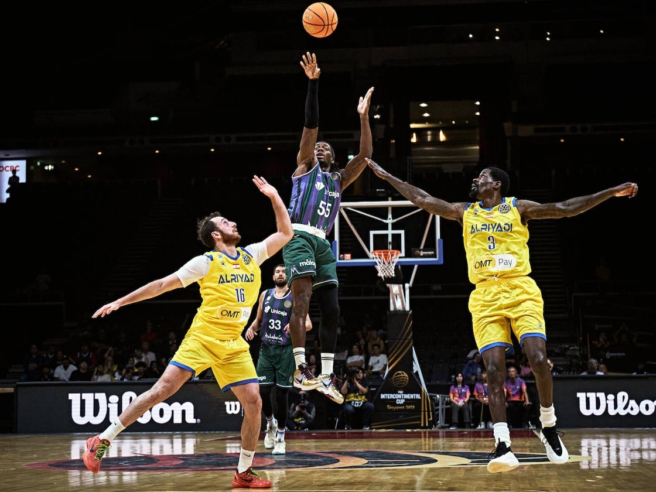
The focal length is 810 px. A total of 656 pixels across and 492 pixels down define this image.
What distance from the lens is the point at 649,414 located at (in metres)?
14.3

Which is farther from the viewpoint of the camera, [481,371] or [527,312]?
[481,371]

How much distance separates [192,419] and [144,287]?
8786 mm

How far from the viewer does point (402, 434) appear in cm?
1331

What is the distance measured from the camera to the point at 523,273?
699cm

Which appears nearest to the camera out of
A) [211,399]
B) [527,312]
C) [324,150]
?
[527,312]

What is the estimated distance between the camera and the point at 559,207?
22.7 feet

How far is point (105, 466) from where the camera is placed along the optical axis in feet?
28.3

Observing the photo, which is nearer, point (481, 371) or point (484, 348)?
point (484, 348)

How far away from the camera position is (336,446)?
36.4 feet

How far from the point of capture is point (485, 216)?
281 inches

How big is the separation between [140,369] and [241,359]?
1073cm

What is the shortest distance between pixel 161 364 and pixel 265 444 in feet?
29.3

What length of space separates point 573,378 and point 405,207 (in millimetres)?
4361

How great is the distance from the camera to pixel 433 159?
3600 cm

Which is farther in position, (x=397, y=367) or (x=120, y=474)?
(x=397, y=367)

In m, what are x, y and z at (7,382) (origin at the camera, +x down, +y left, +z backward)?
(3.44, 8.07, -20.50)

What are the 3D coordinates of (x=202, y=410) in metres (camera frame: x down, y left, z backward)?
(3.00, 2.29, -14.86)

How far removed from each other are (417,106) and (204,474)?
27769mm

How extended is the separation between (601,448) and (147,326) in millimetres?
14700

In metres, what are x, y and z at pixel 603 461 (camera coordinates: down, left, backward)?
(2.28, -2.92, -8.59)

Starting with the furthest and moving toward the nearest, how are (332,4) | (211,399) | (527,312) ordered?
(332,4), (211,399), (527,312)

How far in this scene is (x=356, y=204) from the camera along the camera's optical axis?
14.8 meters
